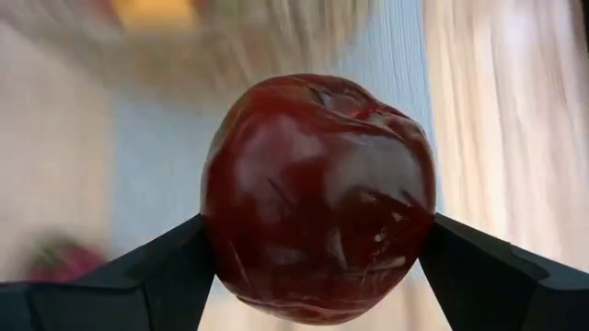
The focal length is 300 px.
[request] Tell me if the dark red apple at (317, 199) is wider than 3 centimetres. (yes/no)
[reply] yes
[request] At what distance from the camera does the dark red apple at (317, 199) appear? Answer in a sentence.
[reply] From where the picture was taken, the dark red apple at (317, 199) is about 7.6 centimetres away.
